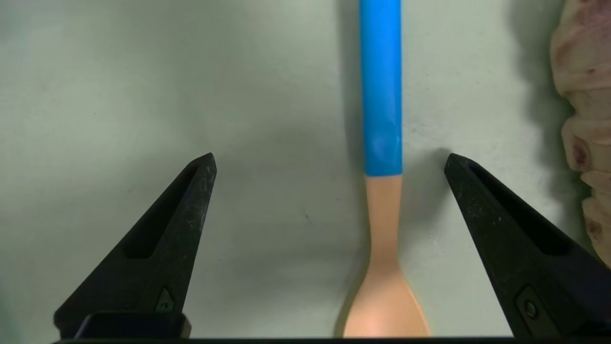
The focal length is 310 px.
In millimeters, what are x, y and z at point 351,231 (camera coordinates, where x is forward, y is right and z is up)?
(133, 20, -25)

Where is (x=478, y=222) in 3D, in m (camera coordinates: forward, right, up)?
(0.098, 0.056, -0.016)

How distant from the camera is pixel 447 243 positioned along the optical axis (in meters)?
0.131

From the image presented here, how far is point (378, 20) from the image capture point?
0.335ft

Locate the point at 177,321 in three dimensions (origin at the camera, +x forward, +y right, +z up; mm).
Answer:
(61, -25, -29)

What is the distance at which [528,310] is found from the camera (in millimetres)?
77

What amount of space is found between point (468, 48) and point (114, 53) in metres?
0.145

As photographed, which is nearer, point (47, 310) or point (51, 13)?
point (51, 13)

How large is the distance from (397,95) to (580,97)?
0.063m

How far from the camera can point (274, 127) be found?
129 millimetres

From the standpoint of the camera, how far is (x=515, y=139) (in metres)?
0.122

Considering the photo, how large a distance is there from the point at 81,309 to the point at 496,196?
0.365ft

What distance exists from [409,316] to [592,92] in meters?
0.106

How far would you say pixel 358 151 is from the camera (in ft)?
0.419

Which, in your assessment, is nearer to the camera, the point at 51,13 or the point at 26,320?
the point at 51,13

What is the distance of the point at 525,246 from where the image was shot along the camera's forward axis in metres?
0.076

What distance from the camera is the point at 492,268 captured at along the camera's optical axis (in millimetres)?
91

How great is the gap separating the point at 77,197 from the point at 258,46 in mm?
108

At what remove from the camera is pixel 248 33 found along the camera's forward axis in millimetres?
124

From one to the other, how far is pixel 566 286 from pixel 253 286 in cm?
11.3

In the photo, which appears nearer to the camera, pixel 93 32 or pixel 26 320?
pixel 93 32
